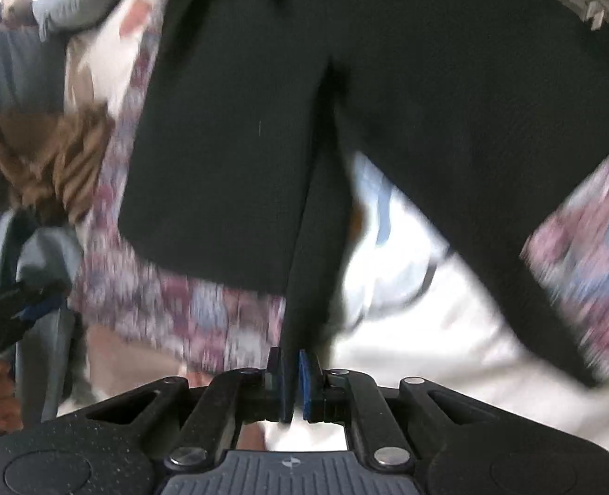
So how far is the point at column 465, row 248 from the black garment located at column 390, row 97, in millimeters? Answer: 95 millimeters
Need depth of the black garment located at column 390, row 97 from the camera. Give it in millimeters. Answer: 181 millimeters
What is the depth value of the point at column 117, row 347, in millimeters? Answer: 338 millimeters
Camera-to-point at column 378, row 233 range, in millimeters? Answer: 177 millimeters
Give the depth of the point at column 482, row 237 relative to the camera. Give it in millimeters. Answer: 145 millimeters
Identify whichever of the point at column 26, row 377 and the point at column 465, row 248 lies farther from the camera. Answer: the point at column 26, row 377
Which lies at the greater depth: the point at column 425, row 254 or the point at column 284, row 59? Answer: the point at column 284, row 59
